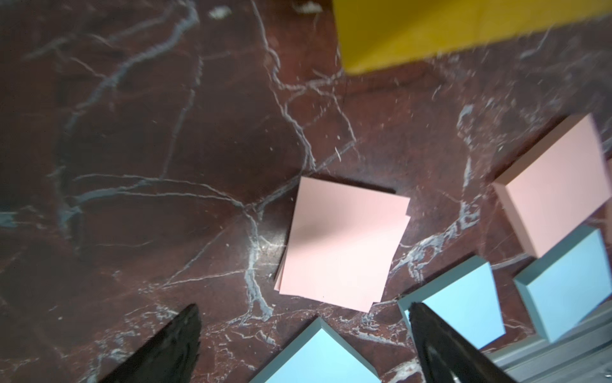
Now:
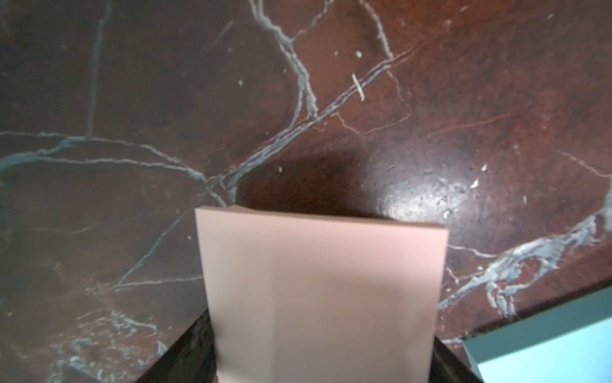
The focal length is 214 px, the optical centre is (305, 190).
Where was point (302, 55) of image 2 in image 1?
[307, 136]
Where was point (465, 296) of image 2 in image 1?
[396, 272]
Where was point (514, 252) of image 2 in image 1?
[420, 243]
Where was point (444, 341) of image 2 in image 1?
[386, 301]
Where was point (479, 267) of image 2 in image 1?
[403, 253]
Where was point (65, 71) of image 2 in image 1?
[152, 136]
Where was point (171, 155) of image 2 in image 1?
[221, 190]
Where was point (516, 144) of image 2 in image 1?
[417, 185]
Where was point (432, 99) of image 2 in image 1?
[375, 161]
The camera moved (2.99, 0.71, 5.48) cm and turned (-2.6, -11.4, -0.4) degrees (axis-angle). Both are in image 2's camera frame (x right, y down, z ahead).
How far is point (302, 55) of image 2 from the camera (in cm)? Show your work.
In image 1: (307, 136)
Lens distortion: small, but non-square pixels can throw off triangulation
Estimated depth ≈ 7.7 cm
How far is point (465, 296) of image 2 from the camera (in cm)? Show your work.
In image 1: (396, 272)
Lens distortion: small, but non-square pixels can throw off triangulation
Estimated depth ≈ 10.0 cm
